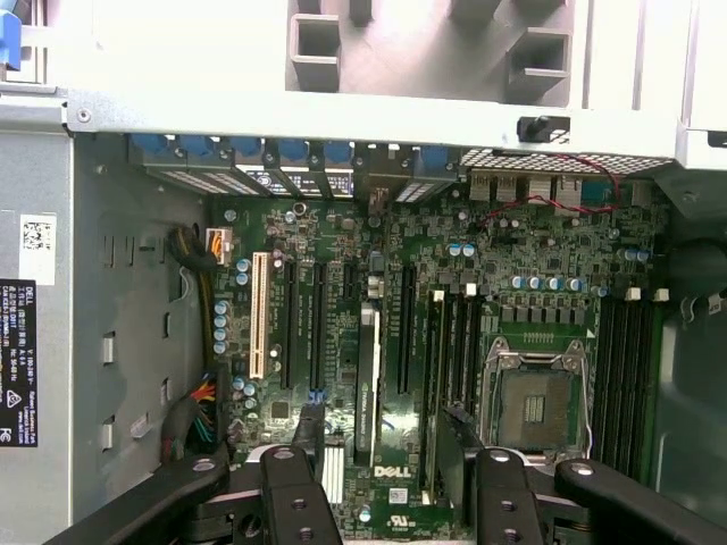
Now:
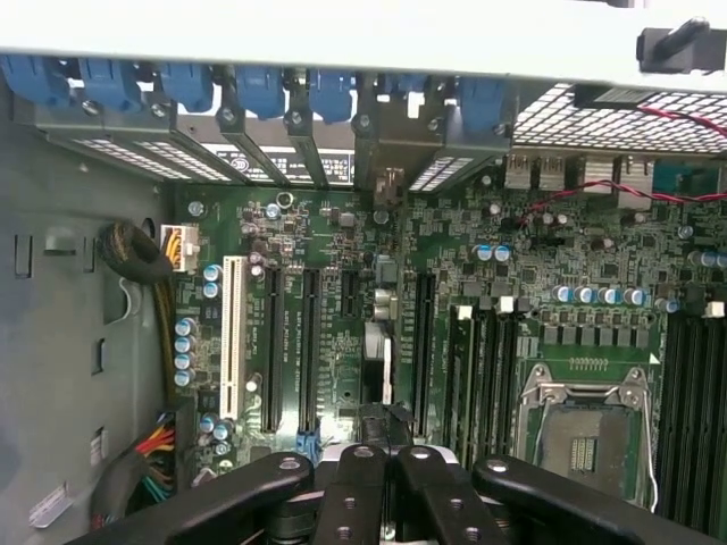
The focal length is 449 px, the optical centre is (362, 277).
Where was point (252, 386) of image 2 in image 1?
[274, 353]
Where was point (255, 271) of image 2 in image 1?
[276, 264]
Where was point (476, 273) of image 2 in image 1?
[449, 265]
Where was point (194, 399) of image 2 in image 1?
[228, 364]
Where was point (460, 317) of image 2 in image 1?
[435, 299]
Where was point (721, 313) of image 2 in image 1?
[638, 297]
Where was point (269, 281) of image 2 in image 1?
[287, 271]
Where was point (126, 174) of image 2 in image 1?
[183, 190]
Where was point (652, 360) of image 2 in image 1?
[589, 334]
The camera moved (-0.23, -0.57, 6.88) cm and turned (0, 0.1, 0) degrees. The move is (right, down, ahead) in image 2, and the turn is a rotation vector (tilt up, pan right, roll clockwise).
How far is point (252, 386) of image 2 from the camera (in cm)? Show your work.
In image 1: (274, 353)
Lens distortion: small
With the camera's turn undone = (274, 353) rotated by (0, -0.1, 0) degrees = (273, 353)
Shift in y = 353 − 386 = -33 px
Pixels from centre = 353 − 277 = 76 px
Depth = (focal length × move down − pixels from centre × move ahead) ÷ shift = (449 × (-0.57) − 76 × 6.88) ÷ (-33) = (-255.93 − 522.88) ÷ (-33) = -778.81 ÷ (-33) = 23.6 cm
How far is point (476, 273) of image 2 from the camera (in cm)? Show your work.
In image 1: (449, 265)
Lens distortion: small
With the camera's turn undone = (449, 265) rotated by (0, -0.1, 0) degrees = (448, 265)
Shift in x = 448 − 476 = -28 px
Pixels from centre = 448 − 362 = 86 px
Depth = (focal length × move right − pixels from centre × move ahead) ÷ shift = (449 × (-0.23) − 86 × 6.88) ÷ (-28) = (-103.27 − 591.68) ÷ (-28) = -694.95 ÷ (-28) = 24.8 cm
